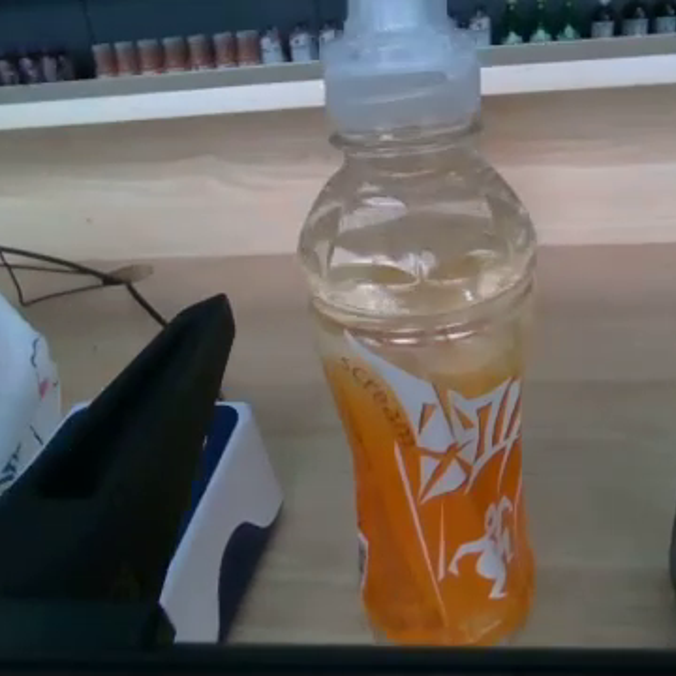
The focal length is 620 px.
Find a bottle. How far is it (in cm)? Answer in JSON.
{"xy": [417, 243], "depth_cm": 15.8}
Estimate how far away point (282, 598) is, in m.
0.276
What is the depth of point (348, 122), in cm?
15.3
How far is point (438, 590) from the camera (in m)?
0.210
